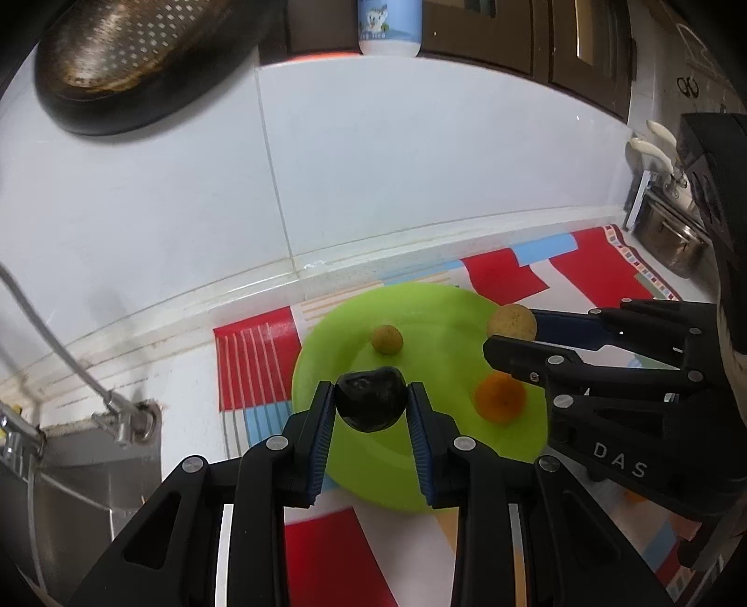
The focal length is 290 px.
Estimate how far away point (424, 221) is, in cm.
29.9
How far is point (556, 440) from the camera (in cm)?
6.8
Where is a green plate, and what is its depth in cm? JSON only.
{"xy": [354, 472], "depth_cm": 17.1}
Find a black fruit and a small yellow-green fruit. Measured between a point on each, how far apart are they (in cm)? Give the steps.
Black fruit: at (370, 404), depth ≈ 10.4 cm
Small yellow-green fruit: at (387, 339), depth ≈ 24.3 cm
Offset in the image plane ≈ 1.9 cm
Depth offset = 24.3 − 10.4 = 13.9 cm
Distance = √(offset in the image plane² + depth offset²) = √(1.9² + 13.9²) = 14.0 cm
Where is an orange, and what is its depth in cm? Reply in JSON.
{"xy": [499, 400], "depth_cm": 18.2}
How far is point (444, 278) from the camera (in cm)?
31.3
